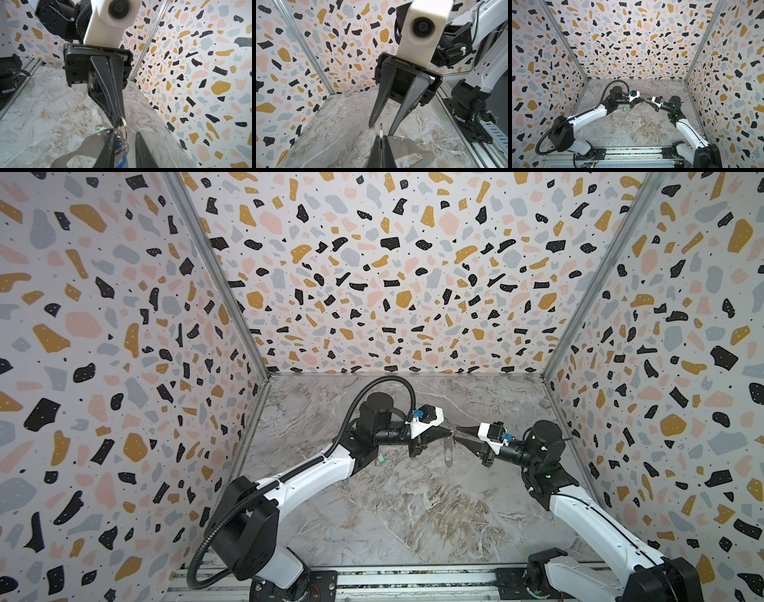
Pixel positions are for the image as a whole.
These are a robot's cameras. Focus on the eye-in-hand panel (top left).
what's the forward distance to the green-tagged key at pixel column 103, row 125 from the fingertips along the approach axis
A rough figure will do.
Approx. 23 cm.
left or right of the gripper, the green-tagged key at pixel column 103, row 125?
Left.
